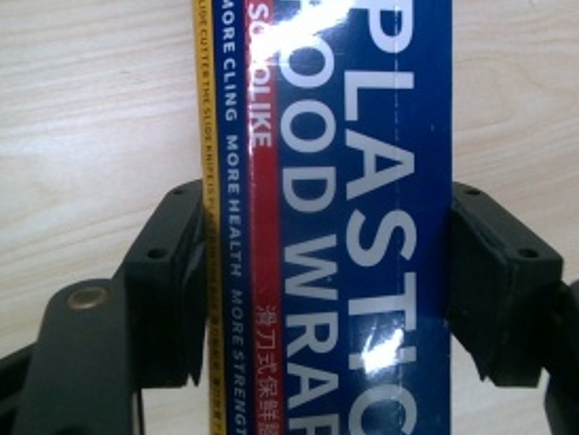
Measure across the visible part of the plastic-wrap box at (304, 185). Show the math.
True span ≈ 4.5 cm
Edge pixels: (206, 185), (449, 185)
Span in the image = 449 − 206 = 243 px
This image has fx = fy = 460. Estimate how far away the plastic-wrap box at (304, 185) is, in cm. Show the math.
Distance from the camera = focal length × true span / span in the image = 460 × 4.5 / 243 = 8.5 cm
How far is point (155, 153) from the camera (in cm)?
18.7
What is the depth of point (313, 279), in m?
0.083
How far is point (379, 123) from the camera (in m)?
0.083
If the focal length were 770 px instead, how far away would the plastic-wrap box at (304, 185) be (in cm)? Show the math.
Distance from the camera = focal length × true span / span in the image = 770 × 4.5 / 243 = 14.3 cm
